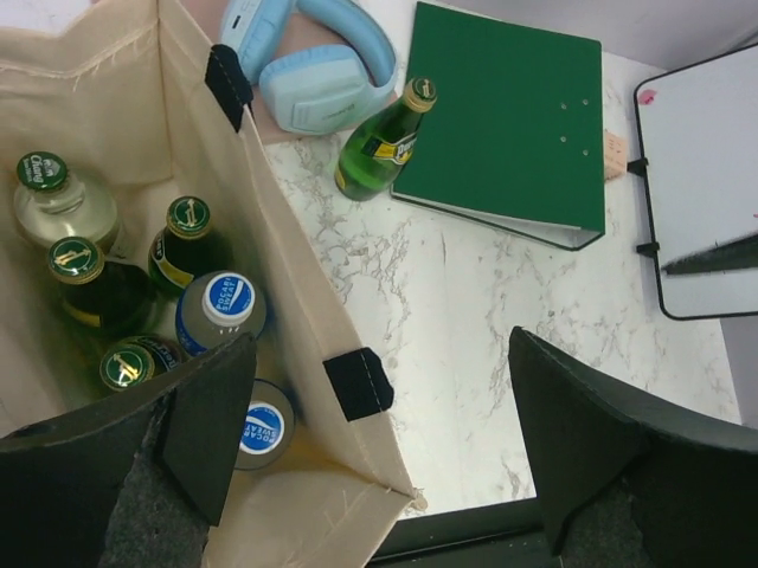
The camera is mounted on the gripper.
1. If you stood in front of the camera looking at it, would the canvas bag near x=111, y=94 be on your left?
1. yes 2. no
2. no
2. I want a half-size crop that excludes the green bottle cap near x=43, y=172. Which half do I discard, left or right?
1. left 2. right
1. left
